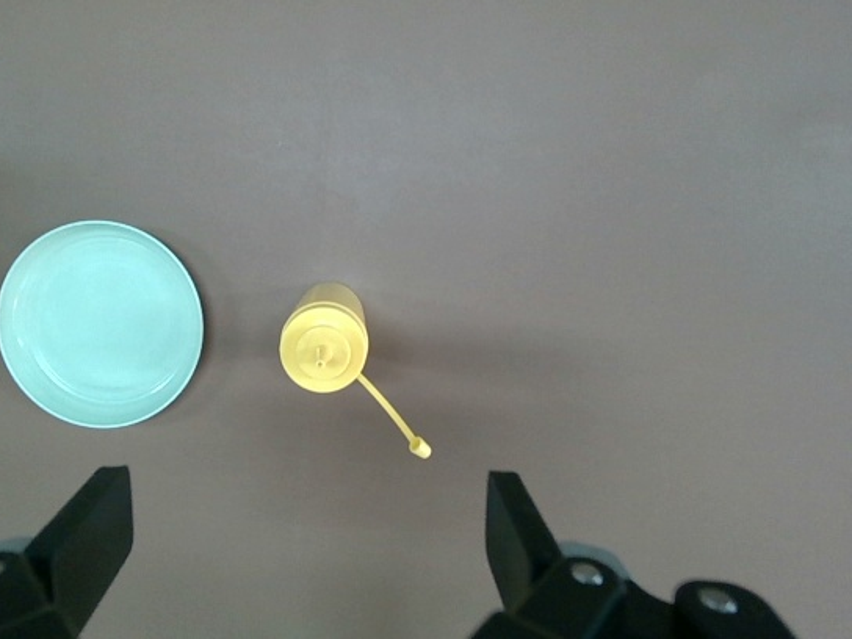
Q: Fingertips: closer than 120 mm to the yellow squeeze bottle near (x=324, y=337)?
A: no
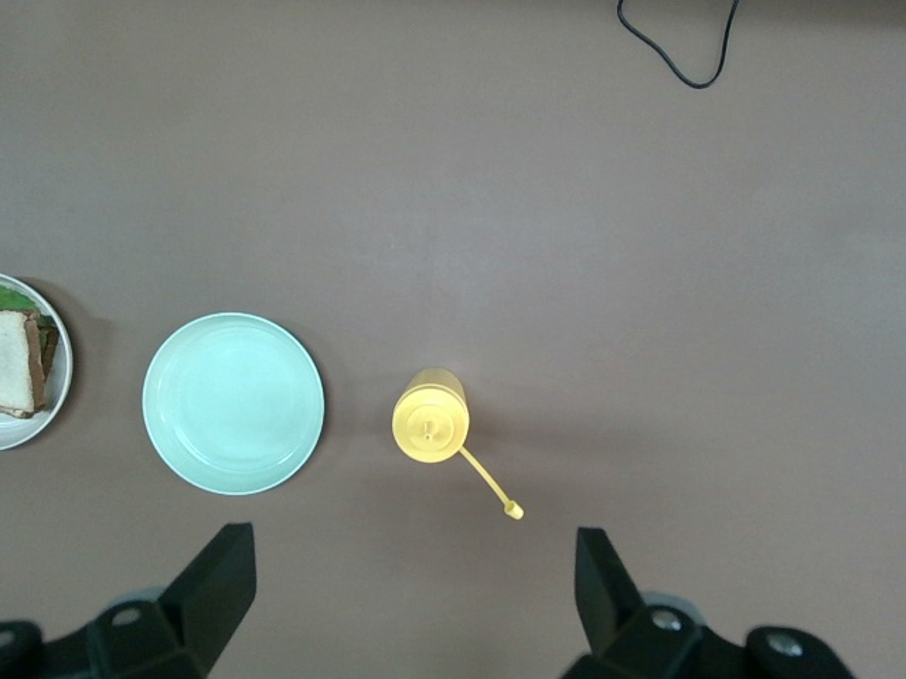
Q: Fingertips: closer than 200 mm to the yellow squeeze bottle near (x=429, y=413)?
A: no
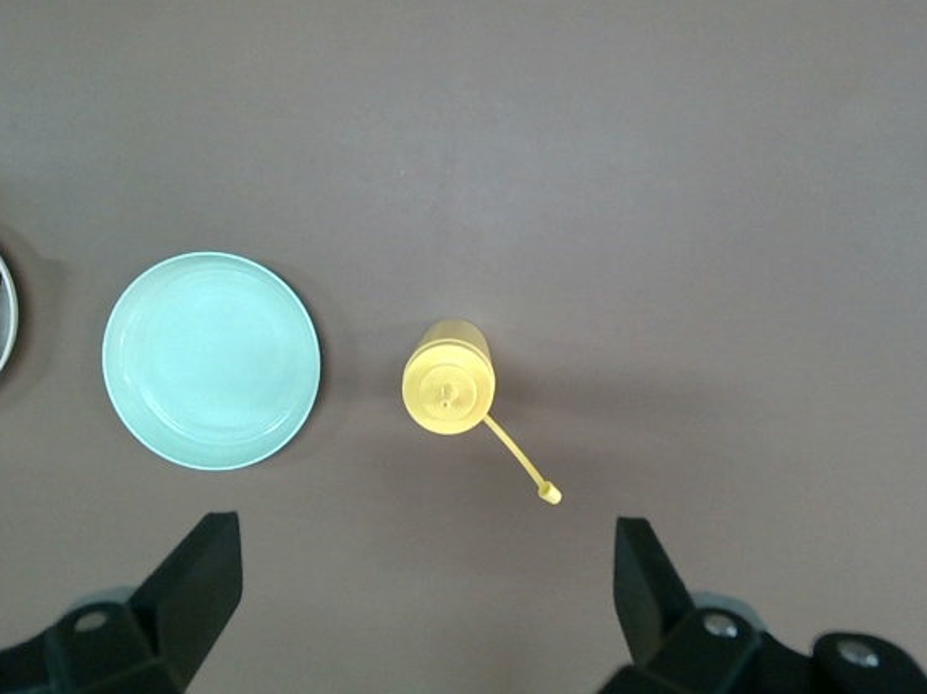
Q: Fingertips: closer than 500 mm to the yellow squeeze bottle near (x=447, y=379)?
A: yes
